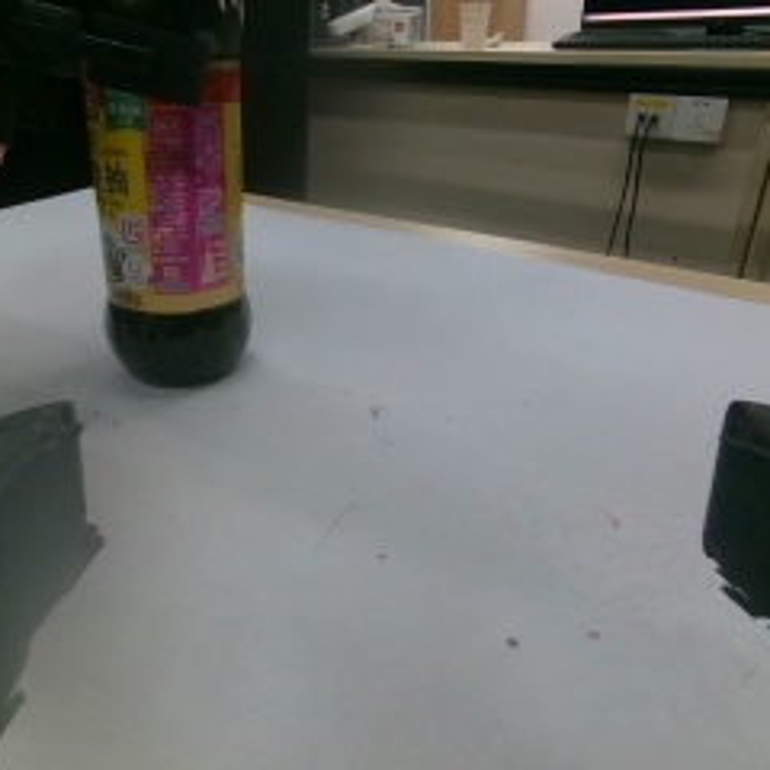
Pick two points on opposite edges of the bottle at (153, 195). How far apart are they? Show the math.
True size ~ 5.8 cm
Endpoints: (96, 197), (241, 192)
Size in the image = sqrt((241 - 96)**2 + (197 - 192)**2) = 145 px
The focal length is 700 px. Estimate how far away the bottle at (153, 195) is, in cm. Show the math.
Distance = focal length * true size / size in the image = 700 * 5.8 / 145 = 28.0 cm
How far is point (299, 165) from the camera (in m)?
1.691
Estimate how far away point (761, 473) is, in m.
0.082
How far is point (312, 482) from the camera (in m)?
0.248
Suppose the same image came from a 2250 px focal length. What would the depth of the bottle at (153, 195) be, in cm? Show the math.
Distance = focal length * true size / size in the image = 2250 * 5.8 / 145 = 90.0 cm
